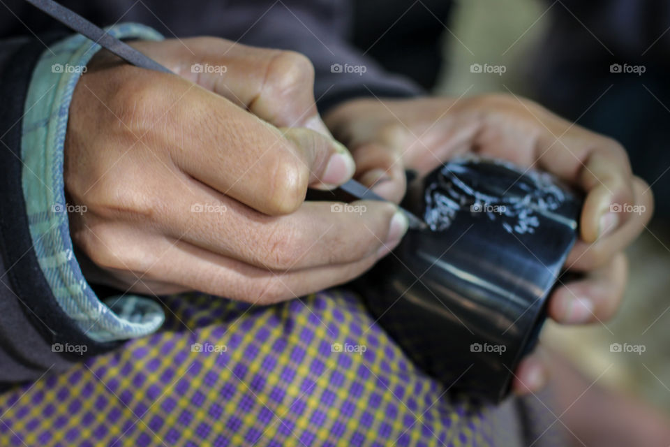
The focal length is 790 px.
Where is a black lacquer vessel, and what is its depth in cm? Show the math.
Location: (474, 272)
Edges: (430, 374), (518, 169)
Size in pixels = sqrt((518 - 430)^2 + (374 - 169)^2) = 223 px
Actual size: about 8.9 cm
Depth = focal length * actual size / size in pixels = 790 * 8.9 / 223 = 31.5 cm
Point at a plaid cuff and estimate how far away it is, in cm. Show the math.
Location: (51, 193)
Edges: (49, 48), (93, 339)
Size in pixels = sqrt((93 - 49)^2 + (339 - 48)^2) = 294 px
Actual size: about 10.2 cm
Depth = focal length * actual size / size in pixels = 790 * 10.2 / 294 = 27.4 cm
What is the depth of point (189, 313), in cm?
31.8
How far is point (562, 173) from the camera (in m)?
0.37
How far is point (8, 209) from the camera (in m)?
0.28
